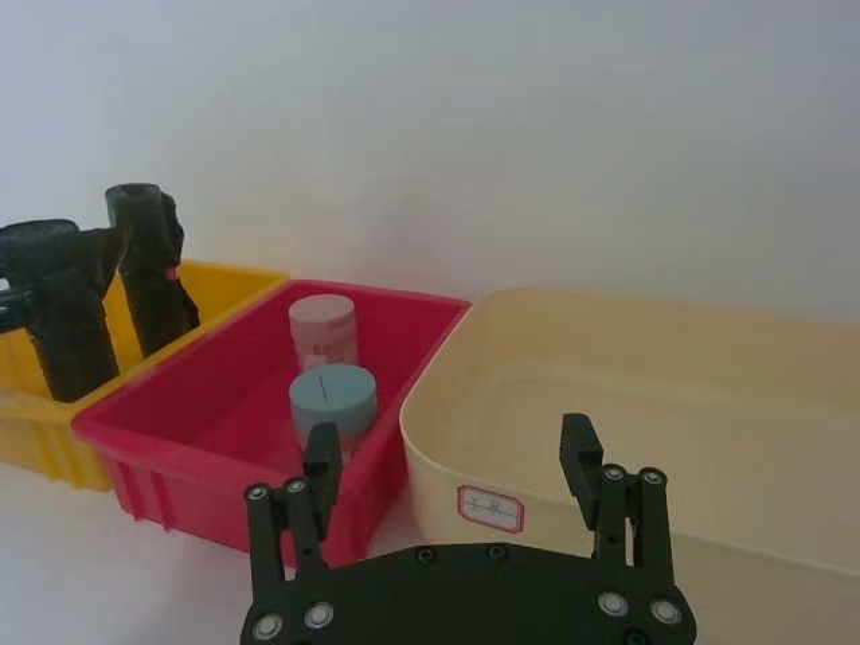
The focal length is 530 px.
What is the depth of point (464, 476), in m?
0.24
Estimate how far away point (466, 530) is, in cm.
25.9
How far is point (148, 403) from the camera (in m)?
0.34
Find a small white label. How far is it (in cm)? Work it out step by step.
Position in the image: (481, 507)
Opposite edges: (458, 500), (523, 518)
Size in the image = sqrt((523 - 458)^2 + (518 - 500)^2) = 67 px
Actual size ≈ 3.1 cm
Depth = focal length * actual size / size in the image = 530 * 3.1 / 67 = 24.5 cm
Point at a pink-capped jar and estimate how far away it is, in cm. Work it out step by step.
Position in the image: (324, 316)
Opposite edges: (292, 334), (355, 327)
Size in the image = sqrt((355 - 292)^2 + (334 - 327)^2) = 63 px
Actual size ≈ 4.6 cm
Depth = focal length * actual size / size in the image = 530 * 4.6 / 63 = 38.7 cm
